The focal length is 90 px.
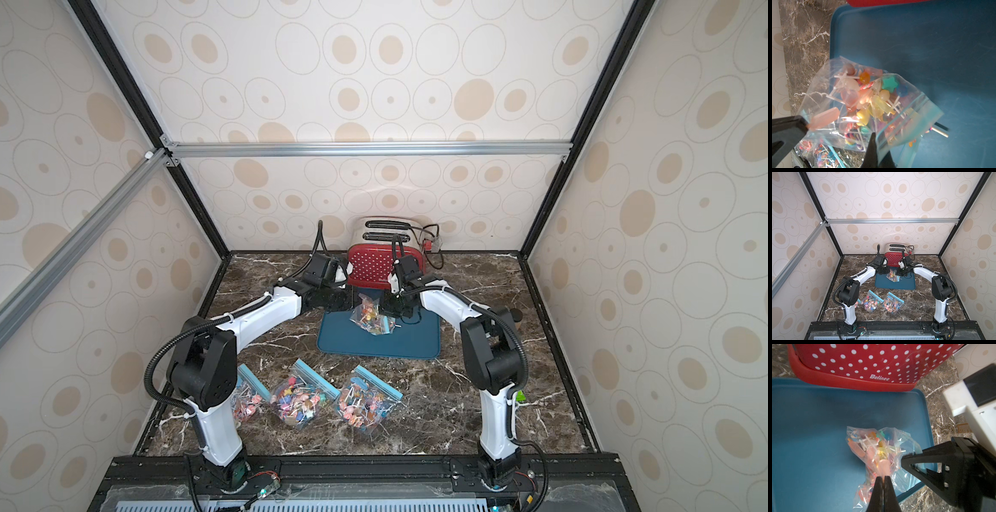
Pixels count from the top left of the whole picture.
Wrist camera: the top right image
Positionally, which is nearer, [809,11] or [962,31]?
[962,31]

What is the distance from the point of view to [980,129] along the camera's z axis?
0.379 feet

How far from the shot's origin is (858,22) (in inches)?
6.99

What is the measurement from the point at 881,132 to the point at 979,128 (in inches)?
4.52

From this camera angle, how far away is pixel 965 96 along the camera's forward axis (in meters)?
0.12

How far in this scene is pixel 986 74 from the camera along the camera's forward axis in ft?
0.35

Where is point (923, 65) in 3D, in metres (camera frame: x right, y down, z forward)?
(0.054, -0.024, 0.134)

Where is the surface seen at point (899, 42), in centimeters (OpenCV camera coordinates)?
(2.3, -5.9, 14.6)

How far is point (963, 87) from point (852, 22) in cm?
20.8

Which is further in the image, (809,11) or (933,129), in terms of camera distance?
(809,11)

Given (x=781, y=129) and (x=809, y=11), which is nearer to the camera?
(x=781, y=129)

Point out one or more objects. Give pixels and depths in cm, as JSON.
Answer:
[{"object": "tray", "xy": [947, 43], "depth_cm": 11.9}]

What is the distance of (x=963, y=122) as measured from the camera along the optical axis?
122 mm

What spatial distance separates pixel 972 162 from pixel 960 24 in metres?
0.15

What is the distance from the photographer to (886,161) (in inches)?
2.41

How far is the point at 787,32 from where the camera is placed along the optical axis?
1.161 ft

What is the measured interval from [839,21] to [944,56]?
21.6cm

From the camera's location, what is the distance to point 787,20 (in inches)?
13.48
